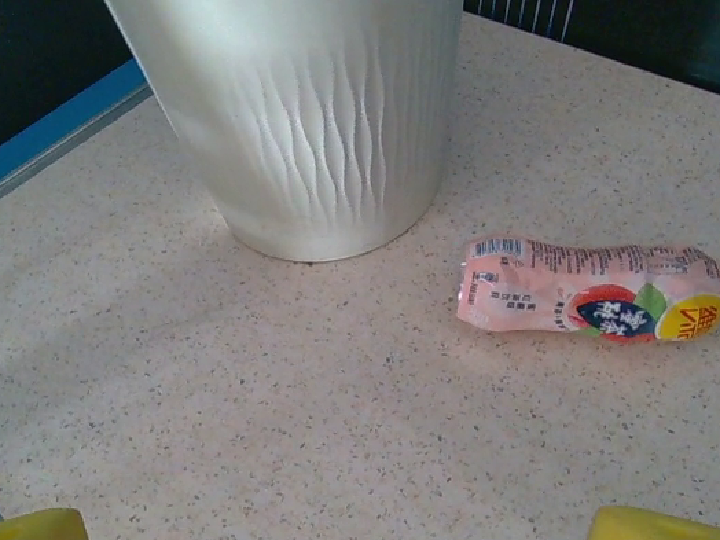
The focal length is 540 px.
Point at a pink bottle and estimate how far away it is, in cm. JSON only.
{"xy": [594, 291], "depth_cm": 35.6}
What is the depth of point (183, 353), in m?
0.44
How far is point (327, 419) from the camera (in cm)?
39.4
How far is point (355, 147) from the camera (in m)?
0.37
